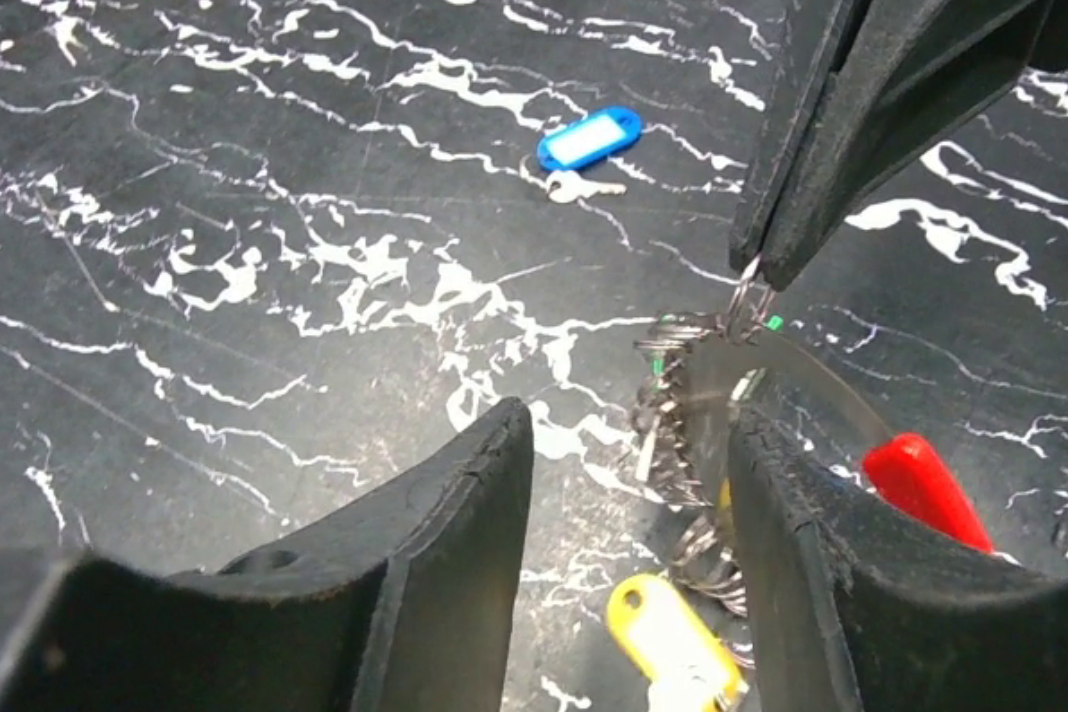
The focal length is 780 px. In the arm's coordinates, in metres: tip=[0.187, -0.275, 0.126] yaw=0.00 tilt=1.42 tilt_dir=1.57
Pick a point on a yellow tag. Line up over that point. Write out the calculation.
Yellow tag: pixel (662, 632)
Going straight down, the gripper lands at: (622, 566)
Error right in the image ≈ 0.012 m
Error up in the image ≈ -0.021 m
Image right, in the arm's axes = (cos(yaw), sin(yaw)) = (cos(0.00), sin(0.00)) = (1.000, 0.000)
Image up, in the arm's axes = (-sin(yaw), cos(yaw)) = (0.000, 1.000)
Move = error right · image right + error up · image up = 0.012 · (1.000, 0.000) + (-0.021) · (0.000, 1.000) = (0.012, -0.021) m
Goal = tip + move = (0.187, -0.275) + (0.012, -0.021) = (0.199, -0.296) m
Length of the move = √(0.012² + (-0.021)²) = 0.024 m
Lined up to begin with (within 0.02 m)? 0.024 ≥ 0.02, so no
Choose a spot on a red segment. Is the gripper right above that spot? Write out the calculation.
Red segment: pixel (925, 486)
Going straight down, the gripper lands at: (622, 566)
Error right in the image ≈ 0.055 m
Error up in the image ≈ -0.014 m (as if seen from straight overhead; perspective puts the point's pixel above the landing spot)
Image right, in the arm's axes = (cos(yaw), sin(yaw)) = (cos(0.00), sin(0.00)) = (1.000, 0.000)
Image up, in the arm's axes = (-sin(yaw), cos(yaw)) = (0.000, 1.000)
Move = error right · image right + error up · image up = 0.055 · (1.000, 0.000) + (-0.014) · (0.000, 1.000) = (0.055, -0.014) m
Goal = tip + move = (0.187, -0.275) + (0.055, -0.014) = (0.242, -0.289) m
Length of the move = √(0.055² + (-0.014)²) = 0.057 m
Lined up (within 0.02 m)? 0.057 ≥ 0.02, so no
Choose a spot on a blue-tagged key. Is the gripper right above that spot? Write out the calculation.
Blue-tagged key: pixel (608, 130)
Going straight down, the gripper lands at: (622, 566)
Error right in the image ≈ -0.008 m
Error up in the image ≈ 0.182 m
Image right, in the arm's axes = (cos(yaw), sin(yaw)) = (cos(0.00), sin(0.00)) = (1.000, 0.000)
Image up, in the arm's axes = (-sin(yaw), cos(yaw)) = (0.000, 1.000)
Move = error right · image right + error up · image up = -0.008 · (1.000, 0.000) + 0.182 · (0.000, 1.000) = (-0.008, 0.182) m
Goal = tip + move = (0.187, -0.275) + (-0.008, 0.182) = (0.179, -0.093) m
Length of the move = √((-0.008)² + 0.182²) = 0.182 m
Lined up (within 0.02 m)? 0.182 ≥ 0.02, so no
